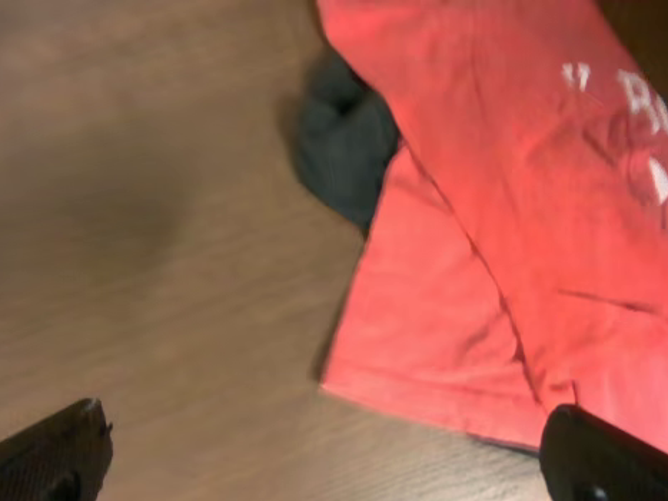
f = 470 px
| end effector to the T-shirt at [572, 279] axial | 16.3 cm |
| hand lateral shift for the T-shirt | 14.0 cm to the right |
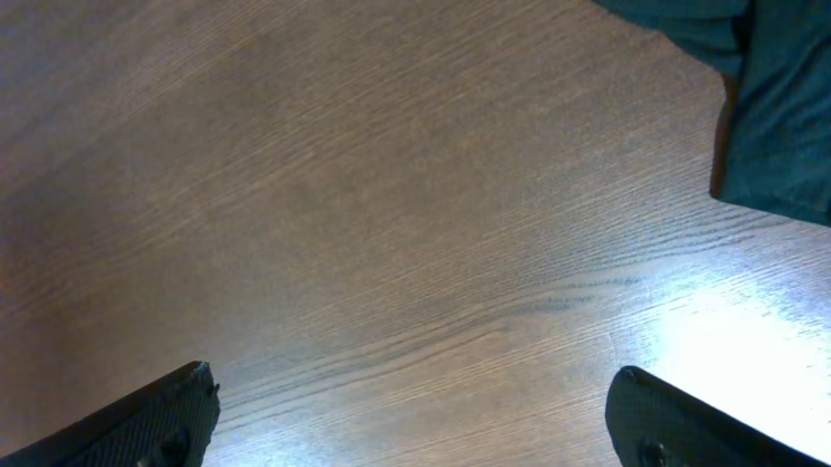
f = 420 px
| end effector to the dark green cloth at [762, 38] axial | 19.6 cm |
| hand lateral shift for the dark green cloth | 20.2 cm to the right |
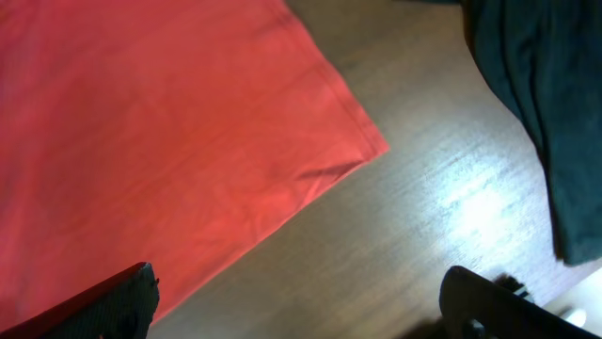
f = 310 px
| end effector to the dark green cloth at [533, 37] axial | 27.6 cm |
| hand lateral shift for the dark green cloth | 24.6 cm to the right |
